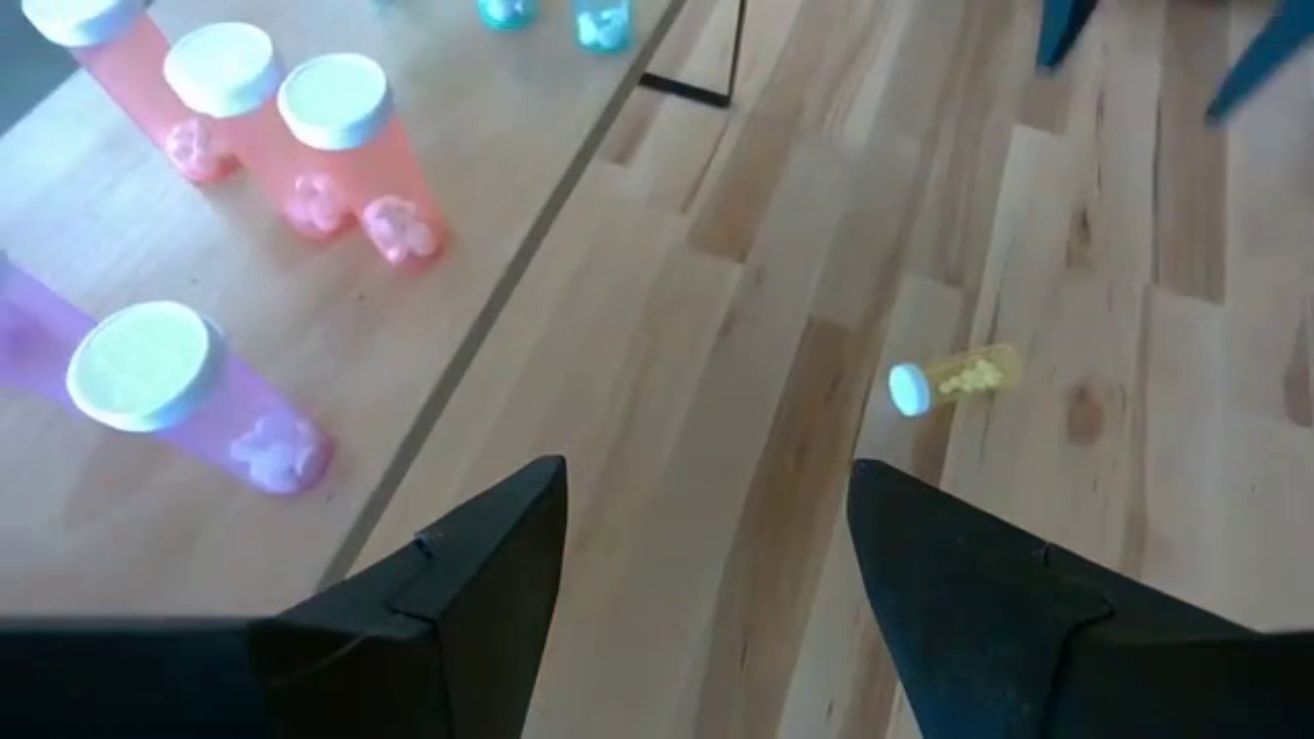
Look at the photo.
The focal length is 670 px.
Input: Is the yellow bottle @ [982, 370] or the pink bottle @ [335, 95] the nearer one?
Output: pink bottle
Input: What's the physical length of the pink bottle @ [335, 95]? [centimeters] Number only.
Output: 6.2
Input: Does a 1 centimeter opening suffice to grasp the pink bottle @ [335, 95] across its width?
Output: No
